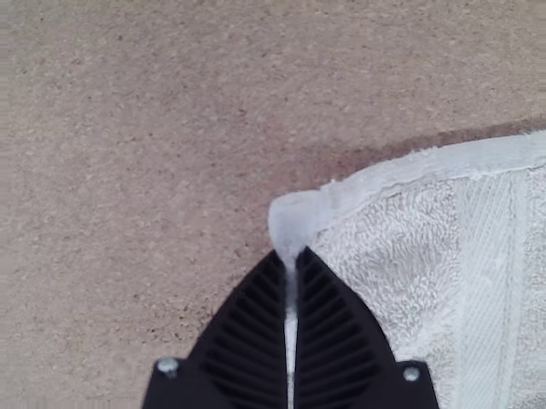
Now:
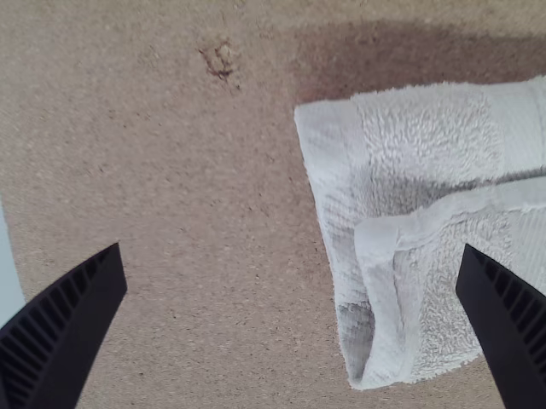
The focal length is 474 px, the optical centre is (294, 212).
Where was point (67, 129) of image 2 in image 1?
out of view
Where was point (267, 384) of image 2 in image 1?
out of view
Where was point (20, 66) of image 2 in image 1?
out of view
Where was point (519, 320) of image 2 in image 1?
on the gripper
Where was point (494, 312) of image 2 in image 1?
on the gripper
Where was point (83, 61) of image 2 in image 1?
out of view
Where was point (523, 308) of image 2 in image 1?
on the gripper
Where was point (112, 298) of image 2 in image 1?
on the gripper
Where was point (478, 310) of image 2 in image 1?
on the gripper
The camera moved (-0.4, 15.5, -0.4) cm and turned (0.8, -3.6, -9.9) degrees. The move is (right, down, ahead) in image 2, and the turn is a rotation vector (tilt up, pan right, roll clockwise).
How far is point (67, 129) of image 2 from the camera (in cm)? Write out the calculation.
In image 1: out of view, so can't triangulate
Depth by eye ≈ 17.3 cm
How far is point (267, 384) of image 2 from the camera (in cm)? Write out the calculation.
In image 1: out of view, so can't triangulate
Depth by eye ≈ 20.1 cm
